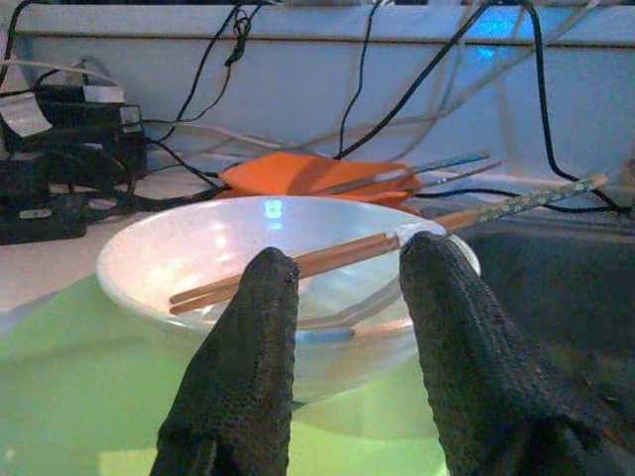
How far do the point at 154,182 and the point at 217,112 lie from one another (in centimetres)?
13.9

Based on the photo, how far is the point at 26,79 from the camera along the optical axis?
0.59 metres

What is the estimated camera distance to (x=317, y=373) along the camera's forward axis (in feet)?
0.44

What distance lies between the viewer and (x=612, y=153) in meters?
0.50

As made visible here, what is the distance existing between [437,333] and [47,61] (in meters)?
0.78

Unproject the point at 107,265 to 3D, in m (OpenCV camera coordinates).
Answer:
(-0.092, 0.011, 0.174)

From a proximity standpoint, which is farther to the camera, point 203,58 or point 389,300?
point 203,58

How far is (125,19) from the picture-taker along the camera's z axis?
569 mm

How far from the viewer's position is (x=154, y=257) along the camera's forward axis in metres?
0.21

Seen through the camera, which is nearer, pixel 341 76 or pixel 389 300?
pixel 389 300

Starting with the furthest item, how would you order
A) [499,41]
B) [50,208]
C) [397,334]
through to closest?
[499,41] → [50,208] → [397,334]

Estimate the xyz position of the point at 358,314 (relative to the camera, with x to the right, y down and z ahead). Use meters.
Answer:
(0.020, 0.039, 0.209)

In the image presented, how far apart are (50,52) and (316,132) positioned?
449 millimetres

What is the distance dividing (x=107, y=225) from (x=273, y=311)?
0.42 m

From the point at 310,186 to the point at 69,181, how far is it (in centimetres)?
31.7

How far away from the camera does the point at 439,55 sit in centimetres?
45.2

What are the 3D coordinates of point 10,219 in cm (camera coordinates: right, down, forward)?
(-29.4, -1.9, 37.9)

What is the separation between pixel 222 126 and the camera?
1.962 ft

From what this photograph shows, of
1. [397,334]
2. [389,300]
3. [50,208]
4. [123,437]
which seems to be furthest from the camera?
[50,208]

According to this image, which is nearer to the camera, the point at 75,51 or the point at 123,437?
the point at 123,437

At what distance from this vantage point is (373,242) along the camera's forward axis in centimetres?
18.3

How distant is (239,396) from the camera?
0.06 meters

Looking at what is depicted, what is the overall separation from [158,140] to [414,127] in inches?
15.11
